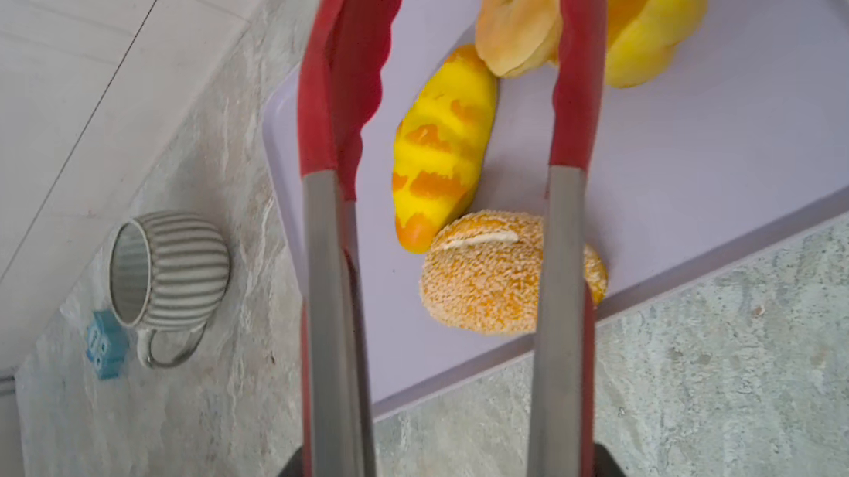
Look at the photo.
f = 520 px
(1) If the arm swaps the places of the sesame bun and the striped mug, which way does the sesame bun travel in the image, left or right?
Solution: left
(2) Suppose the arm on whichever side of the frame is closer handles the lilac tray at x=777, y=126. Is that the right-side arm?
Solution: yes
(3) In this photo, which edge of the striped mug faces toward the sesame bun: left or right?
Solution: right
